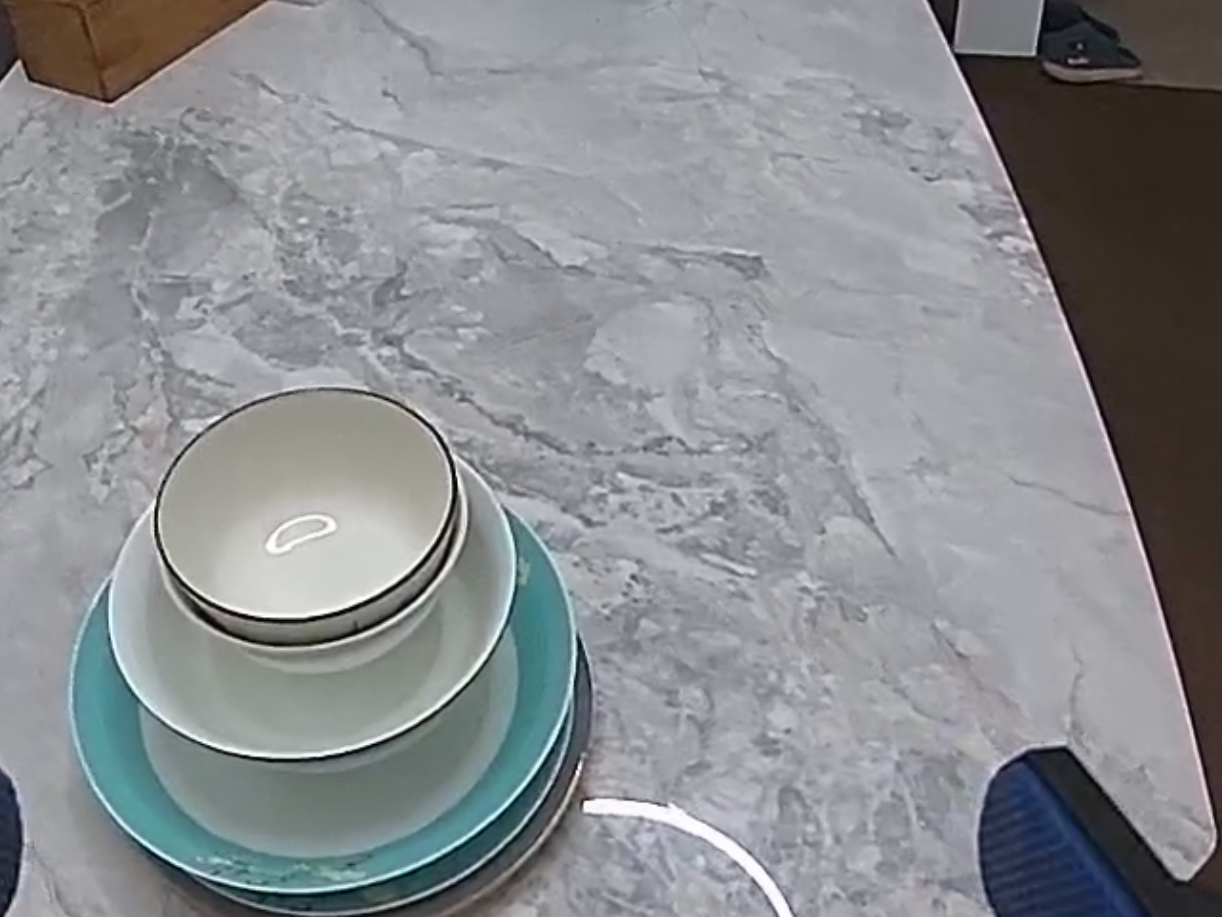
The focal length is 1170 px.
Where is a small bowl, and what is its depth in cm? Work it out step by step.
Position in the image: (305, 525)
Opposite edges: (159, 556), (459, 481)
Size in the image = √((459 - 159)² + (556 - 481)²) = 309 px
Actual size ≈ 11.4 cm
Depth = focal length · actual size / size in the image = 1170 · 11.4 / 309 = 43.2 cm
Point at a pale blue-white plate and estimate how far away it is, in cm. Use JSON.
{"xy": [105, 721], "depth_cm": 44.4}
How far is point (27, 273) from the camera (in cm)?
72.7
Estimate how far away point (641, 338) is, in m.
0.629
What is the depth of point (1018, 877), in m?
0.106
